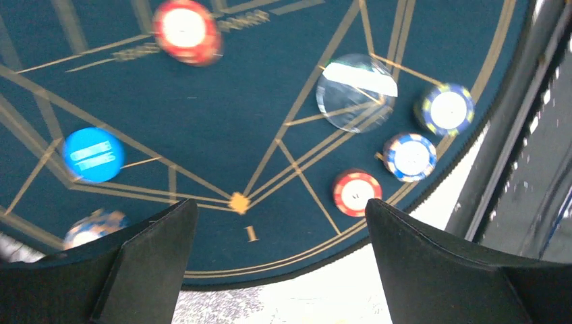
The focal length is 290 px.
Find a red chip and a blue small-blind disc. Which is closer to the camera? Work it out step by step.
Red chip: pixel (187, 34), depth ≈ 21.2 cm
Blue small-blind disc: pixel (94, 155), depth ≈ 26.0 cm
Depths: 21.2 < 26.0
Closer: red chip
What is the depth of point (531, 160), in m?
0.27
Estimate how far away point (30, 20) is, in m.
0.24
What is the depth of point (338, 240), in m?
0.28
